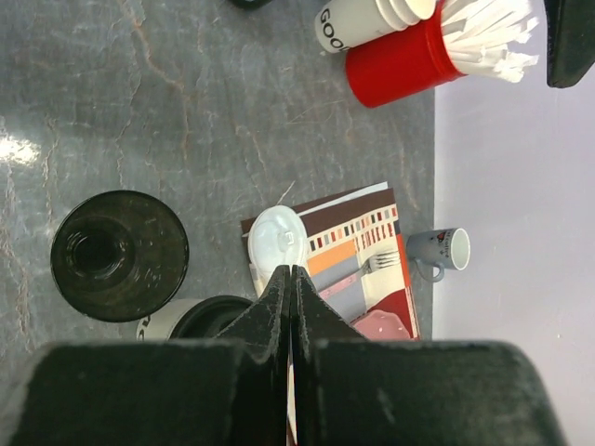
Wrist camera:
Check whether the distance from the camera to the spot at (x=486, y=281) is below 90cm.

Yes.

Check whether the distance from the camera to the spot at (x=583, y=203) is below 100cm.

Yes.

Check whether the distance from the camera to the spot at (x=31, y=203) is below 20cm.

No.

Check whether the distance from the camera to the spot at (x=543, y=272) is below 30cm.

No.

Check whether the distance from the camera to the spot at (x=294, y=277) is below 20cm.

Yes.

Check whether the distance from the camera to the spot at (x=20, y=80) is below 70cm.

Yes.

